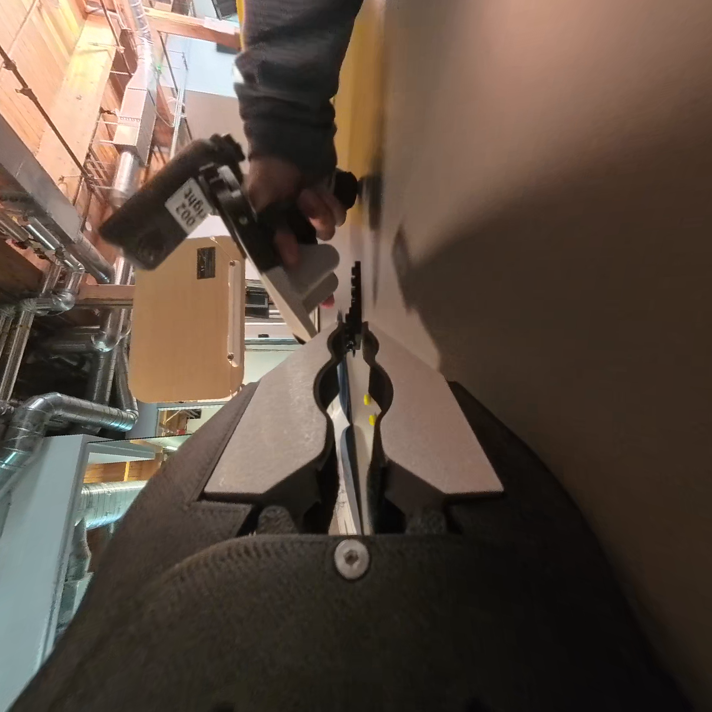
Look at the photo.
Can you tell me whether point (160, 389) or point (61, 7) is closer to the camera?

point (160, 389)

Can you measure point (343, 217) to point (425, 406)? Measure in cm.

21.6 centimeters

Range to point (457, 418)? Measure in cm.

8.3 centimeters

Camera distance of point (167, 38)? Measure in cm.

498.8 centimeters

